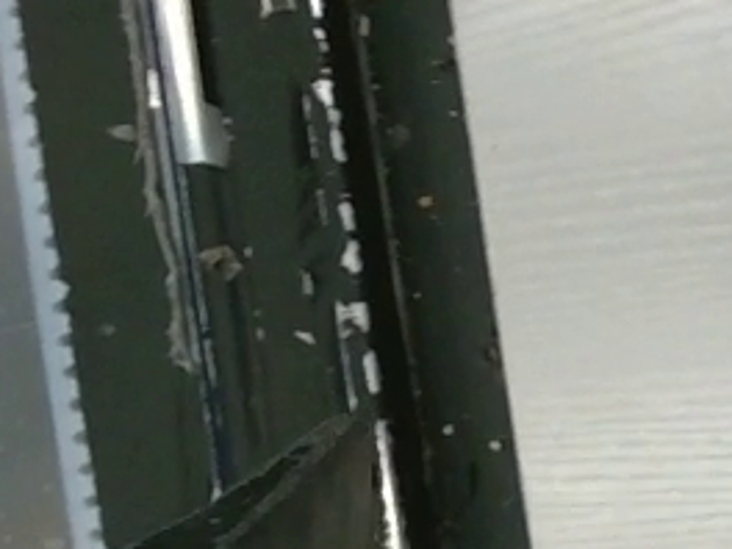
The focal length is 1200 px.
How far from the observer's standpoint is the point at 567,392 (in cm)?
32.4

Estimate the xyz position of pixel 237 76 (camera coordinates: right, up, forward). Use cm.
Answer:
(-3.6, 5.9, 37.8)

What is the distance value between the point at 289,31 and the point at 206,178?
53 mm

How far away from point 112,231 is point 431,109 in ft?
0.389

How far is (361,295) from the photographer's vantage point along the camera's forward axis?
35.7 centimetres

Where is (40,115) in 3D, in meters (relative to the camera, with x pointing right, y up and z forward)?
(-0.102, 0.051, 0.418)

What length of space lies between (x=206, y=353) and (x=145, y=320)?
25 mm

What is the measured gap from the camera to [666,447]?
12.12 inches

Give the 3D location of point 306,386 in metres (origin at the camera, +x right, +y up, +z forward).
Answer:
(-0.016, -0.034, 0.369)

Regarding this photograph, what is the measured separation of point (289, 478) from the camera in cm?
12.4

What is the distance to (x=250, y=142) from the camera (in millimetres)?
376

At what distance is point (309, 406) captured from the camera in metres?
0.369

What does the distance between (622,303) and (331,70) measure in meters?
0.111

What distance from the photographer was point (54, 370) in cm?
42.2

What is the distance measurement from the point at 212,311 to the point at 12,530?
11.7 cm

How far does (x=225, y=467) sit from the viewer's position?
0.385 m

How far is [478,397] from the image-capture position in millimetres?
344
